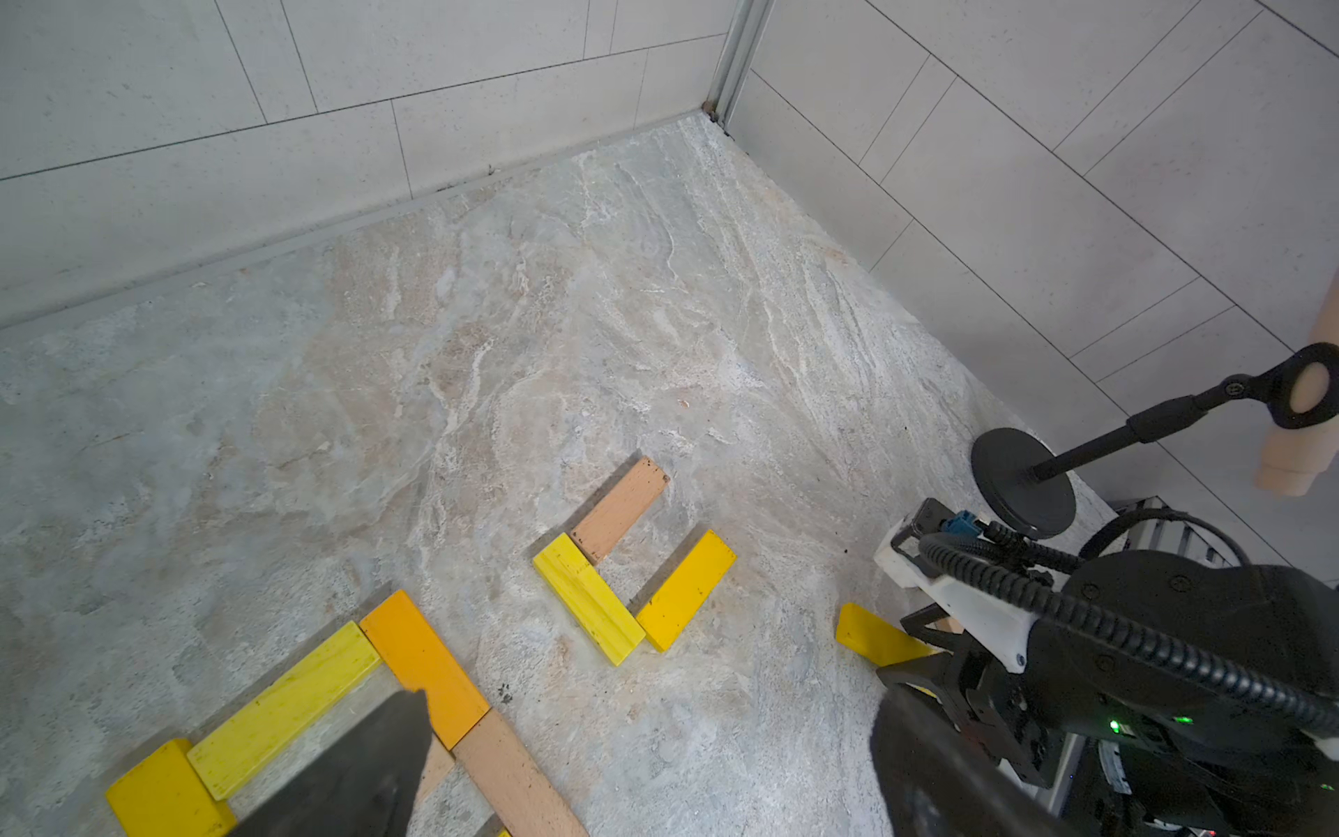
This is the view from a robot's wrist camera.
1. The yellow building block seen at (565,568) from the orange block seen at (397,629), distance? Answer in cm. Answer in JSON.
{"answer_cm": 10.5}
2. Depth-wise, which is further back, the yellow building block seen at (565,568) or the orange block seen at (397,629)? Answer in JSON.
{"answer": "yellow building block"}
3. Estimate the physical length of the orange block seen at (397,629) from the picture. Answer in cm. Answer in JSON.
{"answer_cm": 8.8}
